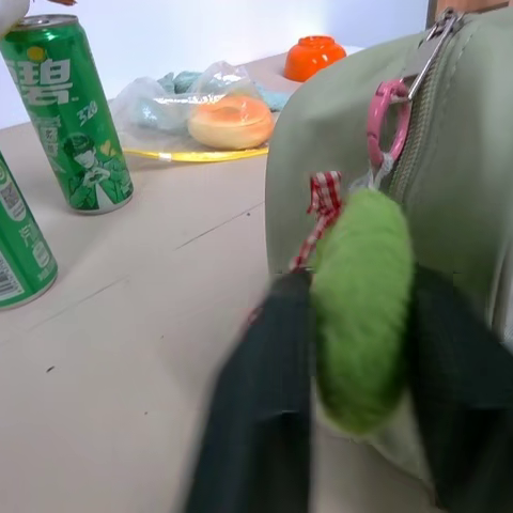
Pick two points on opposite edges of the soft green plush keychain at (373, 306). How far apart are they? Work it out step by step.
Actual span ~ 1.7 cm
Endpoints: (312, 301), (407, 309)
Span in the image = sqrt((407 - 312)**2 + (309 - 301)**2) = 95 px
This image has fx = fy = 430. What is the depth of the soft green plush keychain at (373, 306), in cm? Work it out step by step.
Distance from the camera = focal length * actual span / span in the image = 430 * 1.7 / 95 = 7.7 cm
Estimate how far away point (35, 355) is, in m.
0.23
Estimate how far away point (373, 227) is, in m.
0.09
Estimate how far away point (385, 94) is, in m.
0.10
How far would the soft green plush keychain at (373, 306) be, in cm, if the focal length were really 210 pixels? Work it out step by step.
Distance from the camera = focal length * actual span / span in the image = 210 * 1.7 / 95 = 3.8 cm
